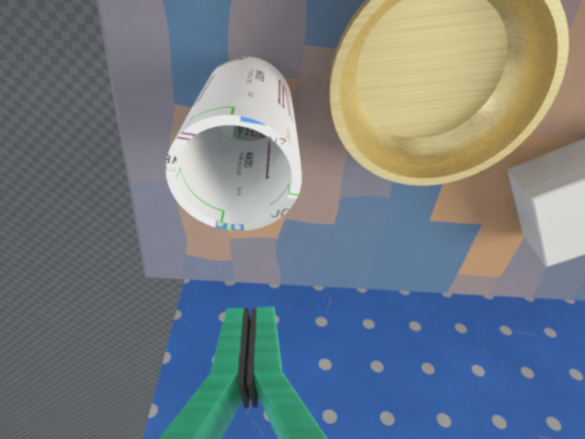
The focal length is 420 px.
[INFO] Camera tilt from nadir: 38 deg
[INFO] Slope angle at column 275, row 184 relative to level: 88 deg
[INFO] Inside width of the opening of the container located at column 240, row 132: 0.038 m
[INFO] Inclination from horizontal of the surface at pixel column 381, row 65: 0 deg
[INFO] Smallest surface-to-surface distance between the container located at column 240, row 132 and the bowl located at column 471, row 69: 0.015 m
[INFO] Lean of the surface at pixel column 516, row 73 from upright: 42 deg
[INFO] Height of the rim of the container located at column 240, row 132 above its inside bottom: 0.060 m
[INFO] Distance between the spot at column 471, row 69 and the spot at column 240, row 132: 0.104 m
